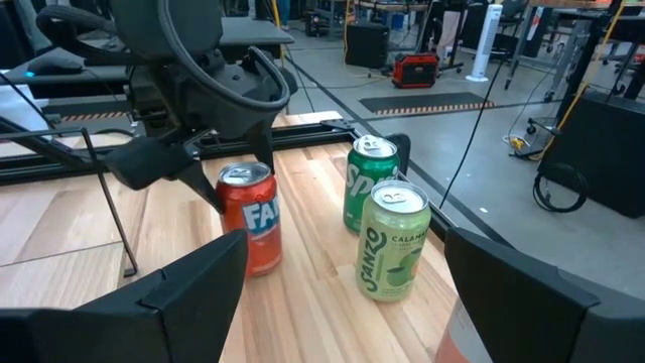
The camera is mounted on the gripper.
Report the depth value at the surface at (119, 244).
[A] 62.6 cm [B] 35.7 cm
B
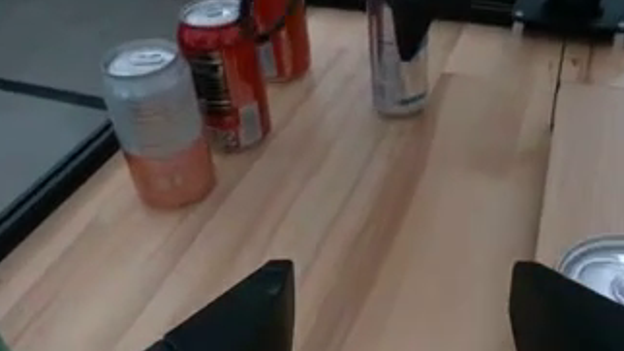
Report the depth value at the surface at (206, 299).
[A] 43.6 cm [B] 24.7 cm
A
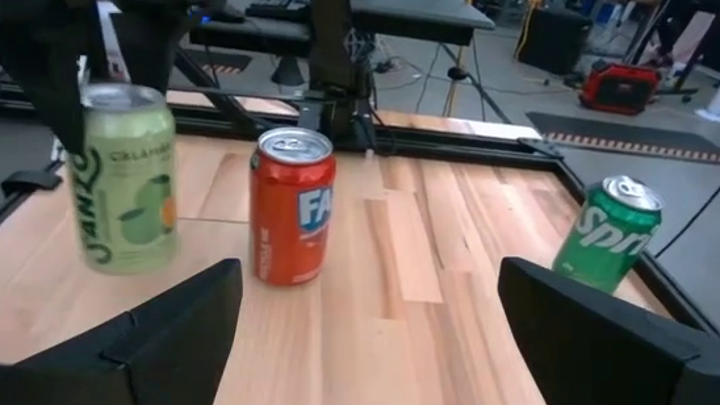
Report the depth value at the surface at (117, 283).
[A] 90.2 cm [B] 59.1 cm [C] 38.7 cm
C
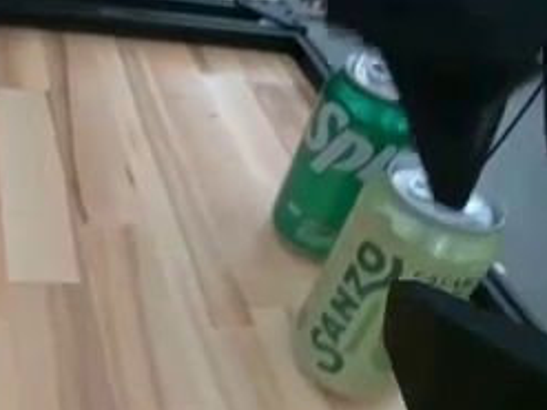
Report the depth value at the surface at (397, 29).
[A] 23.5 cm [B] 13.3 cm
A
